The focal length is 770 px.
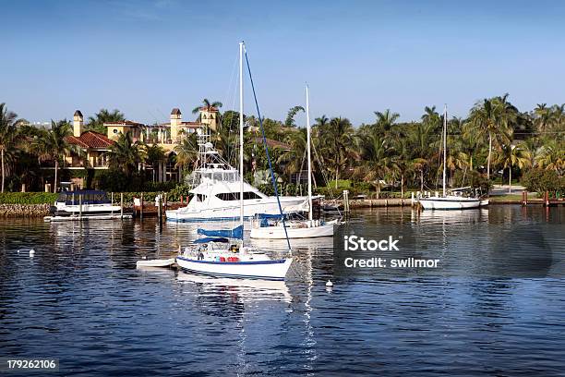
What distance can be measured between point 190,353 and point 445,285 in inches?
753

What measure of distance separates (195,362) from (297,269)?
21185mm

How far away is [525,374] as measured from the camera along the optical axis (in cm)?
2703

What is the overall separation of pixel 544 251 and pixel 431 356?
31336 millimetres

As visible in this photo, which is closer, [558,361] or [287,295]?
[558,361]

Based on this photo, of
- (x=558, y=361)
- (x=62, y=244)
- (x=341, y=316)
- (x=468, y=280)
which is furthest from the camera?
(x=62, y=244)

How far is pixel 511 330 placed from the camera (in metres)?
33.0

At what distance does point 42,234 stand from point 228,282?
35706 mm

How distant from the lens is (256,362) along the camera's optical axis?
2859 cm

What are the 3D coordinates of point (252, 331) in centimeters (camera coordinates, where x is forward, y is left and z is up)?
(3325, 130, -618)

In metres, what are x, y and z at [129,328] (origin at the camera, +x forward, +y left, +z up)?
(33.81, 6.73, -6.16)

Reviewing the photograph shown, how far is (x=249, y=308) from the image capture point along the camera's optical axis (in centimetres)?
3769

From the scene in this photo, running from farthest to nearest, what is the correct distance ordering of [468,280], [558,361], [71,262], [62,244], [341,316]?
1. [62,244]
2. [71,262]
3. [468,280]
4. [341,316]
5. [558,361]

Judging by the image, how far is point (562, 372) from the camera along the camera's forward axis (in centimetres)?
2709

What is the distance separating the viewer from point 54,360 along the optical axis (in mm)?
29094

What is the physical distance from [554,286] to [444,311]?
31.5 ft

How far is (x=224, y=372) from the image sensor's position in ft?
89.9

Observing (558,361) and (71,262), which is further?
(71,262)

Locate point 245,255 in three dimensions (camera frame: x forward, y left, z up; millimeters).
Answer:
(44750, 2180, -3902)

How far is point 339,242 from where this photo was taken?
65312 mm

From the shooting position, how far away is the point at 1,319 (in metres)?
36.0

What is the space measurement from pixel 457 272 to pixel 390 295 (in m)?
9.25

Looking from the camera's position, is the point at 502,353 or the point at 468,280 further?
the point at 468,280
